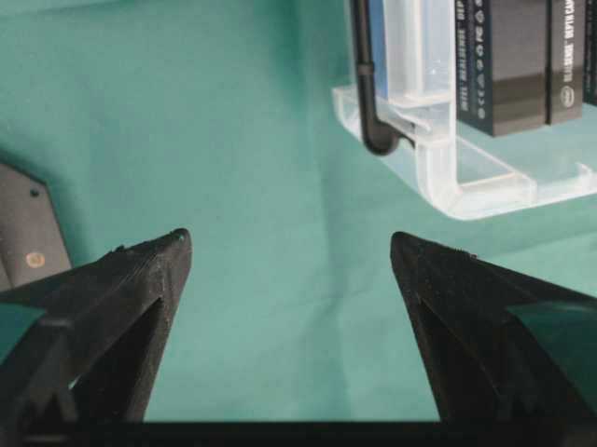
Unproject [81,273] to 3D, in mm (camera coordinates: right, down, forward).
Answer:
(-42, 11, 120)

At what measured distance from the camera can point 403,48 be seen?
0.249m

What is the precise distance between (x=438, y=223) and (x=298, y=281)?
11.7 cm

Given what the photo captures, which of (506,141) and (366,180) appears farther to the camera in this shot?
(366,180)

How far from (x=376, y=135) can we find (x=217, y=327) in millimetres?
208

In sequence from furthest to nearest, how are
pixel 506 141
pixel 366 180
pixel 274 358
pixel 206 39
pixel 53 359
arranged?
pixel 274 358, pixel 366 180, pixel 206 39, pixel 506 141, pixel 53 359

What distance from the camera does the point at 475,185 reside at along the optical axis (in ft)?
0.914

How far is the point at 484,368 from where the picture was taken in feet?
0.351

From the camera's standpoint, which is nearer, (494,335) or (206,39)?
(494,335)

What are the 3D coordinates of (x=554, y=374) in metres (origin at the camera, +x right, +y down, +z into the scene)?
(0.040, 0.023, 0.088)

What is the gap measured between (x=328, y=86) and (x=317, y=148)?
0.043m

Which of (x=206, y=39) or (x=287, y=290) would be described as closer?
(x=206, y=39)

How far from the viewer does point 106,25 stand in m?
0.348

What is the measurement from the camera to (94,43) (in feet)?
1.150

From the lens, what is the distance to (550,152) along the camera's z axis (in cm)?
31.5

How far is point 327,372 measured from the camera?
49.0 cm

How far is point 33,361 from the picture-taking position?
3.50 inches

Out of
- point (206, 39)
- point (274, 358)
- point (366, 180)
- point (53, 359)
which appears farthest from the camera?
point (274, 358)

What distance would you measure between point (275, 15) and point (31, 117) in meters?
0.162

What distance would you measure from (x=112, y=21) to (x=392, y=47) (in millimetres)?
180

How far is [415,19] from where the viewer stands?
241mm

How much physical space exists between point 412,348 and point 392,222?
0.412ft

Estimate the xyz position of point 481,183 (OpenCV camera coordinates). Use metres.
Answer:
(0.091, -0.017, 0.280)
